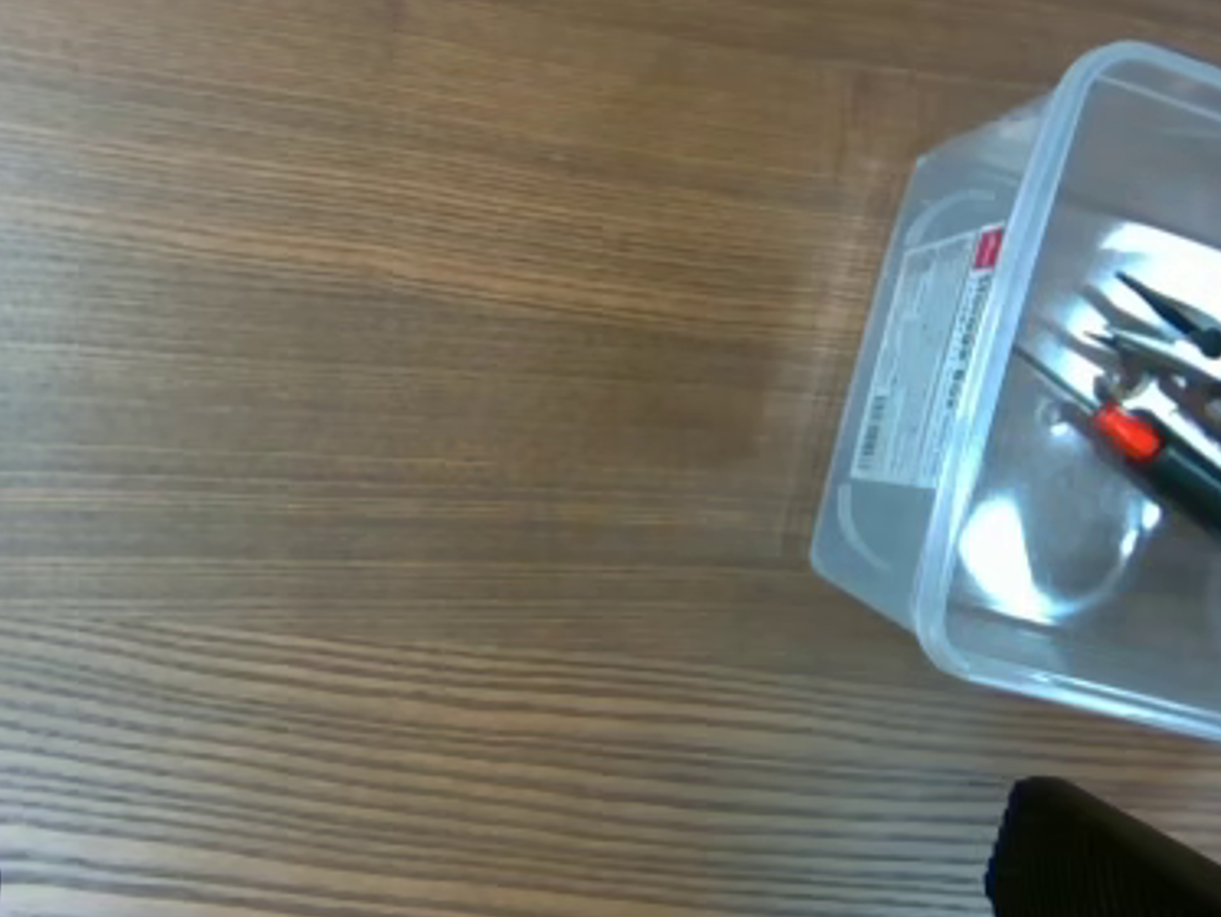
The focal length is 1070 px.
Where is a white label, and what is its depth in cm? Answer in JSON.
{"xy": [944, 270], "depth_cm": 33.1}
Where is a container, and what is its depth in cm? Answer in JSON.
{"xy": [1176, 175], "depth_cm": 37.6}
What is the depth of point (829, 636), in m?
0.398
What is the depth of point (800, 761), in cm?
40.0
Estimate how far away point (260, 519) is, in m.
0.360
